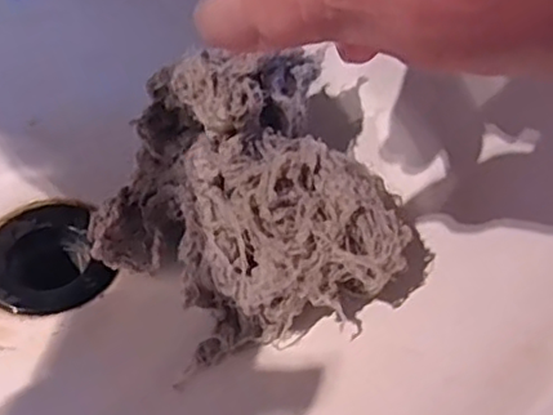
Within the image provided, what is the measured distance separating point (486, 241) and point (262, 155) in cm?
8.0

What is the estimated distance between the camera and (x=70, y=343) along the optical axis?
0.274 m

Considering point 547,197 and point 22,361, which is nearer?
point 547,197

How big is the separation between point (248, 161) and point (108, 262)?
7.8 centimetres

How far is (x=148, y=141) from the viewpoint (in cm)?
28.0

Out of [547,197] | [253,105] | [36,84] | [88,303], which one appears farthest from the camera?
[36,84]

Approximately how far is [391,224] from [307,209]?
28 millimetres

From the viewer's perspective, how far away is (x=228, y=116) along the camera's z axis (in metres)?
0.248

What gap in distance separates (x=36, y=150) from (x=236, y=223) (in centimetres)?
13.4

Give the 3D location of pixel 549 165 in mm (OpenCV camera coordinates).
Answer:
(85, -13, 232)

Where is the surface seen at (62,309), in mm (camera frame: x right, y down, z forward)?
(-88, 42, 288)

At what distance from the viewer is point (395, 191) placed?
0.280 metres

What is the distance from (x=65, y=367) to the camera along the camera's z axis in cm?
26.4

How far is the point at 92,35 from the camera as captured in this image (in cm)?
31.9

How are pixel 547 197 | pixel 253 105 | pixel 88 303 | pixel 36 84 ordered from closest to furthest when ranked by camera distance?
pixel 547 197 < pixel 253 105 < pixel 88 303 < pixel 36 84

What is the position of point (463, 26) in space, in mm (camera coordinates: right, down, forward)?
(37, -36, 148)

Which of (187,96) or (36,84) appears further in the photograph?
(36,84)

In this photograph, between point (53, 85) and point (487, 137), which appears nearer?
point (487, 137)

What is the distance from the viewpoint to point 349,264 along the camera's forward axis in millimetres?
234

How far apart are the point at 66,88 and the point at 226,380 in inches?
6.35

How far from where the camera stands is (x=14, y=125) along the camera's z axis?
0.329 meters

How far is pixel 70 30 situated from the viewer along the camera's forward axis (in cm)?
31.7

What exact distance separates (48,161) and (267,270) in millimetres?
148
